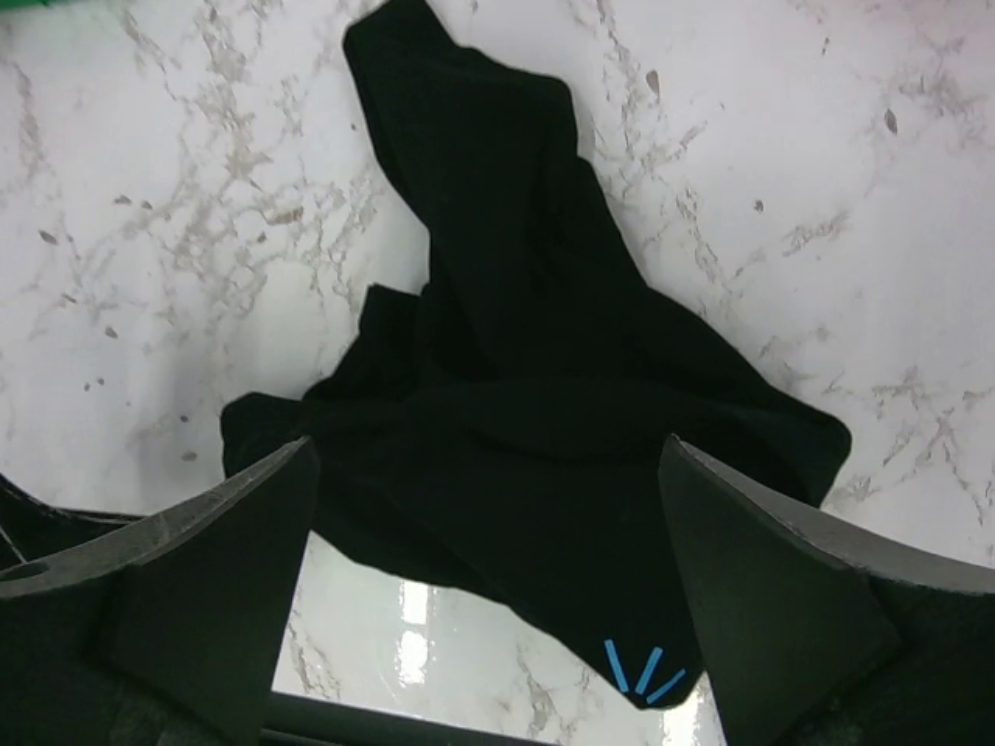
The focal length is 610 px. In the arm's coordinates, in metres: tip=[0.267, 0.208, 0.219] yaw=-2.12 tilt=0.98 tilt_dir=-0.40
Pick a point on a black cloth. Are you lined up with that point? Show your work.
Black cloth: pixel (513, 390)
Where the gripper would land if lowered straight down: (547, 448)
Error right in the picture ≈ -0.015 m
Error up in the picture ≈ 0.025 m
Picture right, in the arm's axes = (cos(yaw), sin(yaw)) = (cos(-2.12), sin(-2.12)) = (-0.522, -0.853)
Picture up, in the arm's axes = (-sin(yaw), cos(yaw)) = (0.853, -0.522)
Move = error right × picture right + error up × picture up = -0.015 × (-0.522, -0.853) + 0.025 × (0.853, -0.522) = (0.029, 0.000) m
New position = tip + move = (0.267, 0.208) + (0.029, 0.000) = (0.296, 0.208) m
Length of the move = √(0.029² + 0.000²) = 0.029 m
Lined up (within 0.02 m)? 0.029 ≥ 0.02, so no
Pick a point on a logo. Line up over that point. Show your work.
Logo: pixel (645, 673)
Where the gripper would land if lowered straight down: (547, 448)
Error right in the picture ≈ 0.039 m
Error up in the picture ≈ -0.090 m
Picture right, in the arm's axes = (cos(yaw), sin(yaw)) = (cos(-2.12), sin(-2.12)) = (-0.522, -0.853)
Picture up, in the arm's axes = (-sin(yaw), cos(yaw)) = (0.853, -0.522)
Move = error right × picture right + error up × picture up = 0.039 × (-0.522, -0.853) + (-0.090) × (0.853, -0.522) = (-0.097, 0.014) m
New position = tip + move = (0.267, 0.208) + (-0.097, 0.014) = (0.170, 0.222) m
Length of the move = √((-0.097)² + 0.014²) = 0.098 m
Lined up before moving (within 0.02 m)? 0.098 ≥ 0.02, so no
